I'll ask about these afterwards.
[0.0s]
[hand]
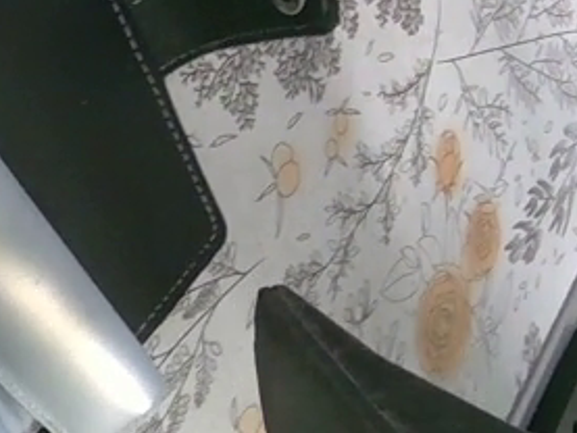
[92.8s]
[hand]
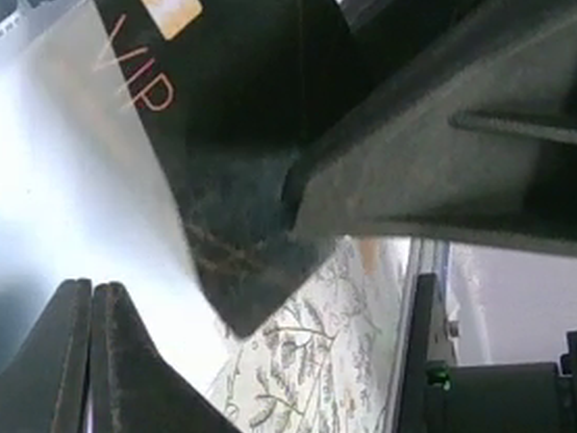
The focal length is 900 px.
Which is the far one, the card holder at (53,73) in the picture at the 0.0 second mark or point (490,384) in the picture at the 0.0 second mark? Point (490,384) in the picture at the 0.0 second mark
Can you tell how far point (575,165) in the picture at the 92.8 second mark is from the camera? 7.6 inches
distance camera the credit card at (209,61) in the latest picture 6.0 inches
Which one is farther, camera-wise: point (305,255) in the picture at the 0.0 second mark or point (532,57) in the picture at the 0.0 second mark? Point (532,57) in the picture at the 0.0 second mark
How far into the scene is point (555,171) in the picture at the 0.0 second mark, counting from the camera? 15.7 inches
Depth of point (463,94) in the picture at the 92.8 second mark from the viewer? 6.5 inches
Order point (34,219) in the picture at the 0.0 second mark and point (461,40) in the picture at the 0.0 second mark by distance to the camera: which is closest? Point (34,219) in the picture at the 0.0 second mark
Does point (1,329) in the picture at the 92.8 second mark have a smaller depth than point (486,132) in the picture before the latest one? Yes
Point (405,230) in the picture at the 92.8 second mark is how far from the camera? 6.8 inches
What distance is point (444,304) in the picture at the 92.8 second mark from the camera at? 22.1 inches
